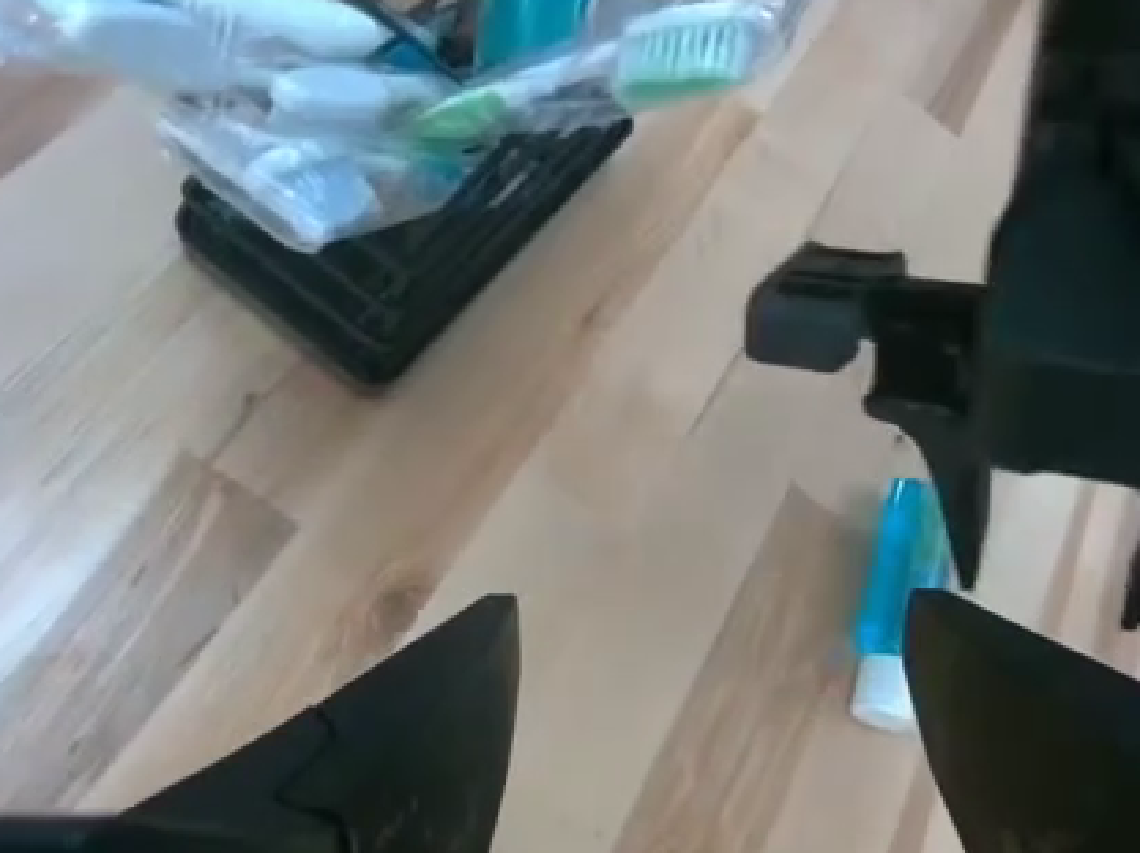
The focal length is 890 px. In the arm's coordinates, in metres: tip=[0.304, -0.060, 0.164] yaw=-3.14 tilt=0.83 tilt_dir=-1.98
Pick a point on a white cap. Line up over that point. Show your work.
White cap: at (884, 709)
Going straight down, the gripper lands at: (436, 732)
Error right in the picture ≈ 0.160 m
Error up in the picture ≈ 0.013 m
Picture right, in the arm's axes = (cos(yaw), sin(yaw)) = (cos(-3.14), sin(-3.14)) = (-1.000, -0.002)
Picture up, in the arm's axes = (-sin(yaw), cos(yaw)) = (0.002, -1.000)
Move = error right × picture right + error up × picture up = 0.160 × (-1.000, -0.002) + 0.013 × (0.002, -1.000) = (-0.160, -0.013) m
New position = tip + move = (0.304, -0.060) + (-0.160, -0.013) = (0.144, -0.073) m
Distance to move = √((-0.160)² + (-0.013)²) = 0.161 m
Lined up before moving (within 0.02 m)? 0.161 ≥ 0.02, so no
